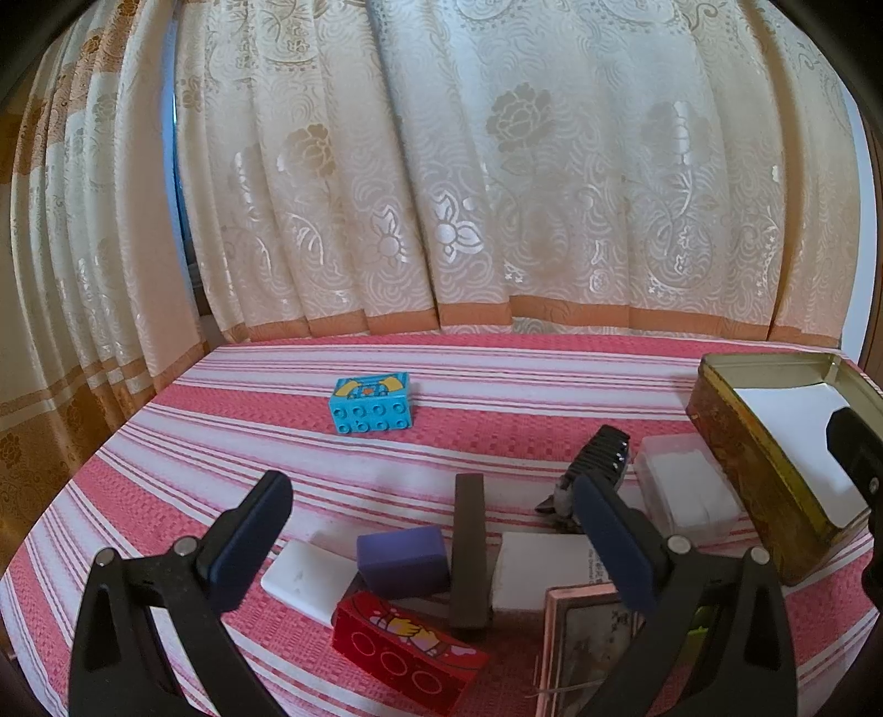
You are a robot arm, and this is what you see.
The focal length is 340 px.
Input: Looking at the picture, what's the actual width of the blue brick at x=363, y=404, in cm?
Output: Maybe 6.4 cm.
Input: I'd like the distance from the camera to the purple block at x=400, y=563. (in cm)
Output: Roughly 12.9 cm.
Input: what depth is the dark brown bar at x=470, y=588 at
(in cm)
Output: About 12.5 cm.
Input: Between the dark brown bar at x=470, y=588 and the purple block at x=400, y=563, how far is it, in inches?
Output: Best guess: 1.3 in.
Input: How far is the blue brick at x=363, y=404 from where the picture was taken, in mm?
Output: I'd say 261 mm.
